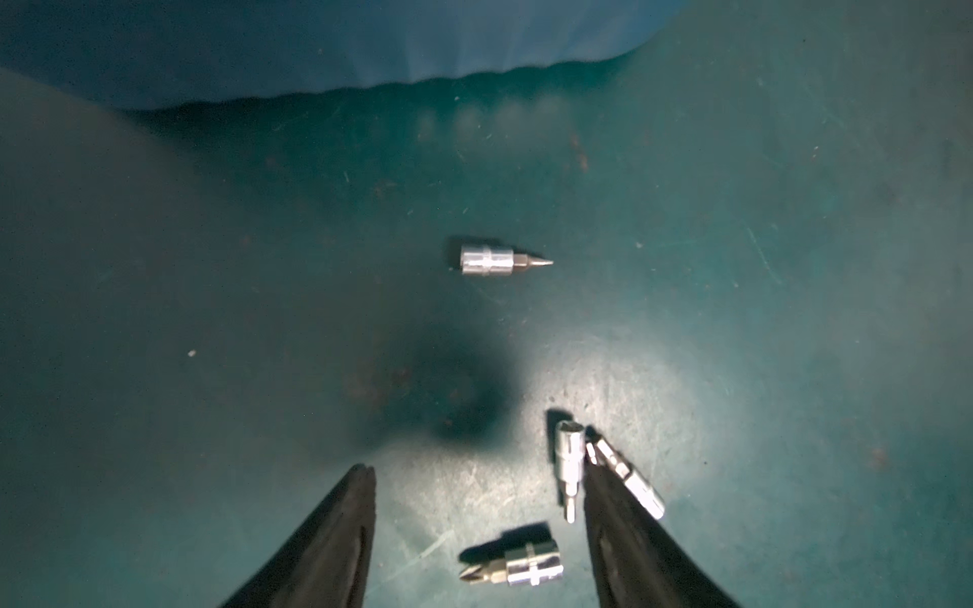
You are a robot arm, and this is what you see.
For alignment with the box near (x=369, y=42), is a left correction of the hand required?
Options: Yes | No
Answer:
Yes
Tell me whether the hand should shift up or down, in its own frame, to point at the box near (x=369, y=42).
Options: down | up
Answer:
up
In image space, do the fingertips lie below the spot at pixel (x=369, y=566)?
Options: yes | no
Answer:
no
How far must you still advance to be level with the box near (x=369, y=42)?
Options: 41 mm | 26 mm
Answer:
41 mm
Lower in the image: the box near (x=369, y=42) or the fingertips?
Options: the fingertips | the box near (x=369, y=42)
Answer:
the fingertips
